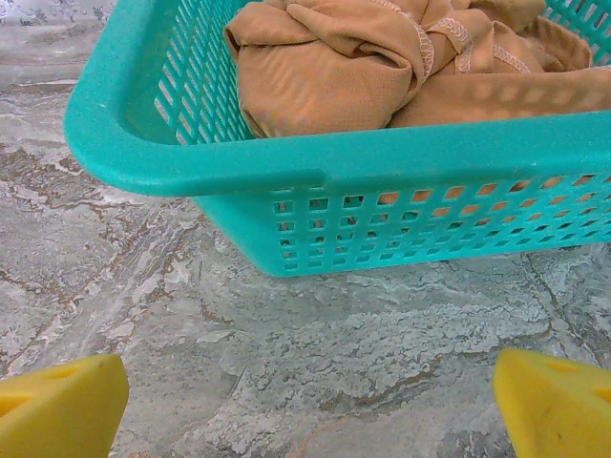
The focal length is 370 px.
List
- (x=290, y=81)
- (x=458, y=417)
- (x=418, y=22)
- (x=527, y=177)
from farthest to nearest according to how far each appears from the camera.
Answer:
(x=418, y=22) > (x=290, y=81) > (x=458, y=417) > (x=527, y=177)

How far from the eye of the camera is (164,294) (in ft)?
0.584

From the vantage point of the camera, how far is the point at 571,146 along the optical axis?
8.0 centimetres

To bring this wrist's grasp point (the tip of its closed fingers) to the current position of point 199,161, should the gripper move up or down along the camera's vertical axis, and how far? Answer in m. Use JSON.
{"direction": "up", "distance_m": 0.050}

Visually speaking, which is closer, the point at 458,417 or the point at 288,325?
the point at 458,417

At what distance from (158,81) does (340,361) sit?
0.417 feet

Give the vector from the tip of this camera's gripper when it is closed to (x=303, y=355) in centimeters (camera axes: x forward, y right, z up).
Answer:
(6.5, -0.3, -1.8)

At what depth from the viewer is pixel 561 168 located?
0.080m

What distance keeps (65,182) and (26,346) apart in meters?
0.106

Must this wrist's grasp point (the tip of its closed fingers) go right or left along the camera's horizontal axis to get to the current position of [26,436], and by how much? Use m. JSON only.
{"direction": "left", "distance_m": 0.049}

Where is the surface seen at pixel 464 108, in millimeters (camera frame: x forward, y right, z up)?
(188, 80, 62)

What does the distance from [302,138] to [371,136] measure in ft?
0.050

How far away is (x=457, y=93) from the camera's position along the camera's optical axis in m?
0.189

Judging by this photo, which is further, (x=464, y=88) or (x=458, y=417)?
(x=464, y=88)

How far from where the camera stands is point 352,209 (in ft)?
0.386

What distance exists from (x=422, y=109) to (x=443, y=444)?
151mm

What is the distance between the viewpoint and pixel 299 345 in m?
0.161

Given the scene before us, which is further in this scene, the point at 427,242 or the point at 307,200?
the point at 427,242

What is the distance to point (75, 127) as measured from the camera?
8.9cm

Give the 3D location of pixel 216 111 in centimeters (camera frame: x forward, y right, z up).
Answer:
(17.4, -4.2, 5.5)

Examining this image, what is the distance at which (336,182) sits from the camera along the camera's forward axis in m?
0.077

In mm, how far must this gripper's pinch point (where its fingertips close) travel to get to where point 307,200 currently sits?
46

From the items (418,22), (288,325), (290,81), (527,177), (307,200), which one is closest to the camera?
(527,177)

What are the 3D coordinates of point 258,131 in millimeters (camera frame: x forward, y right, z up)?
(193, -25, 51)

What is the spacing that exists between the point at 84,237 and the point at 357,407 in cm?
16.5

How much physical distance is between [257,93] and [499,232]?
0.430ft

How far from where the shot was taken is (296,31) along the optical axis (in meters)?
0.201
